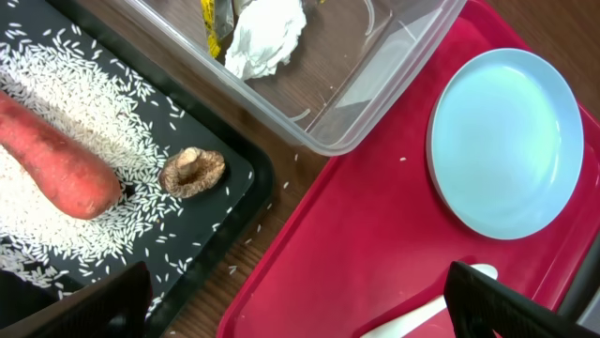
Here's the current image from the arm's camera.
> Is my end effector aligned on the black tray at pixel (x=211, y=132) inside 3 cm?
no
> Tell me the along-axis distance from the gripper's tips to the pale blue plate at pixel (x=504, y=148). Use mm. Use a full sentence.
The forward distance from the fingertips along the tool axis to the pale blue plate at pixel (x=504, y=148) is 222 mm.
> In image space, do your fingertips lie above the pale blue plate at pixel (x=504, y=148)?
No.
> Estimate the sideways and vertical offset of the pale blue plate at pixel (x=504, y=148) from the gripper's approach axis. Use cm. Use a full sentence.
The sideways and vertical offset from the gripper's axis to the pale blue plate at pixel (x=504, y=148) is 21.3 cm to the right and 4.7 cm down.
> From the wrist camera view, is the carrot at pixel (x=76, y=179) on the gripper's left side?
yes
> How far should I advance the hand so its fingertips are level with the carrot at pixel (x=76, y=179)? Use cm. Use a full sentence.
Along where the gripper points, the separation between its tips and the carrot at pixel (x=76, y=179) is 9.4 cm.
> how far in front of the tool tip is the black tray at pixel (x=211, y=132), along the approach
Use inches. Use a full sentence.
The approach depth from the fingertips to the black tray at pixel (x=211, y=132) is about 6.3 in.
